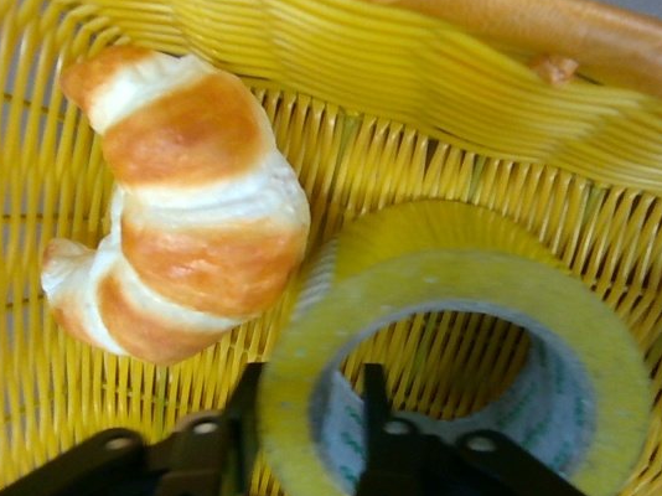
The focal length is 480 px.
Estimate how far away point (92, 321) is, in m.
0.147
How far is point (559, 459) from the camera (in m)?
0.149
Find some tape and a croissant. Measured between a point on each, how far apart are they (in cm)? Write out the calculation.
Tape: pixel (477, 284), depth ≈ 12.4 cm
Croissant: pixel (185, 206), depth ≈ 12.3 cm
Gap across the image ≈ 7.8 cm
Depth gap = 12.4 - 12.3 = 0.1 cm
Total distance = sqrt(gap across the image^2 + depth gap^2) = sqrt(7.8^2 + 0.1^2) = 7.8 cm
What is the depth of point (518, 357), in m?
0.186
